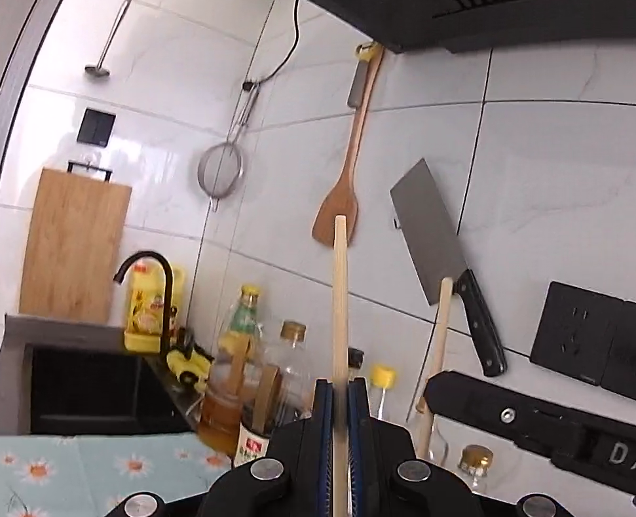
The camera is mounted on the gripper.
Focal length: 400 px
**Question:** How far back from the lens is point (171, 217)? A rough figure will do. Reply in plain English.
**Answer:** From the viewpoint of this photo, point (171, 217) is 105 cm away.

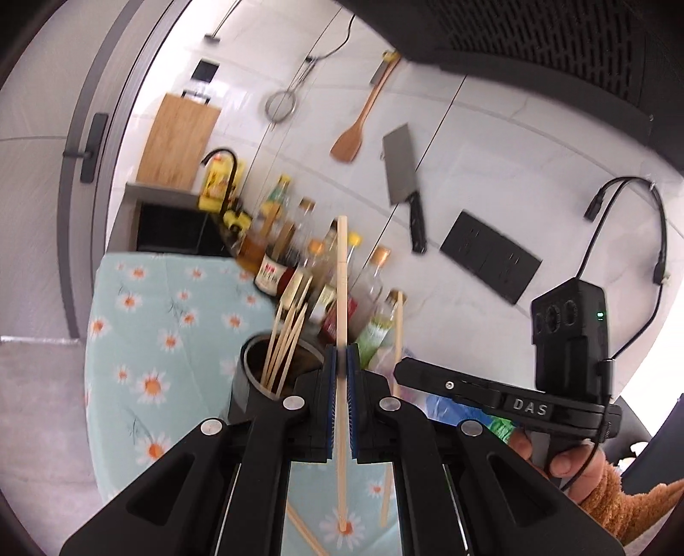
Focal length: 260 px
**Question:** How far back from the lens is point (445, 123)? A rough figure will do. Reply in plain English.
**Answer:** From the viewpoint of this photo, point (445, 123) is 44 cm away.

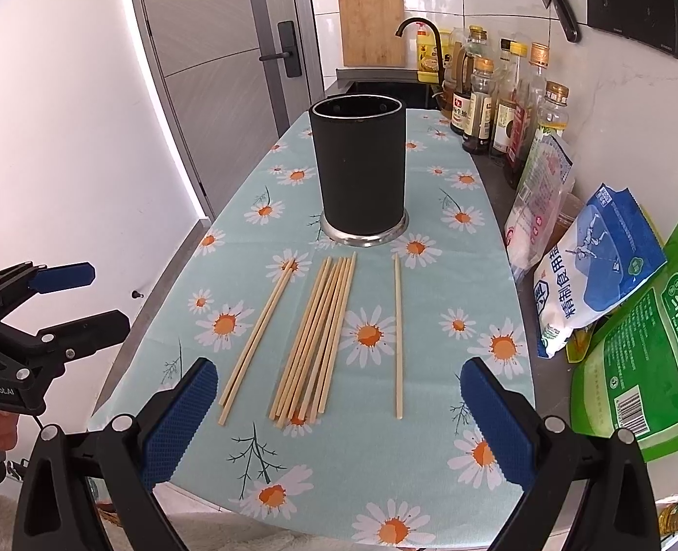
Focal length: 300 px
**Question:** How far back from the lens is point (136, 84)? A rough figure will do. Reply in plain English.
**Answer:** From the viewpoint of this photo, point (136, 84) is 106 cm away.

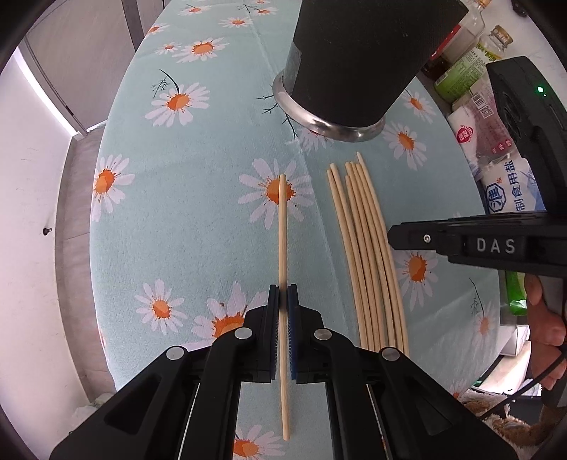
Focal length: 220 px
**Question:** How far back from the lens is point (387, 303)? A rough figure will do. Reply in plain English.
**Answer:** From the viewpoint of this photo, point (387, 303) is 15 cm away.

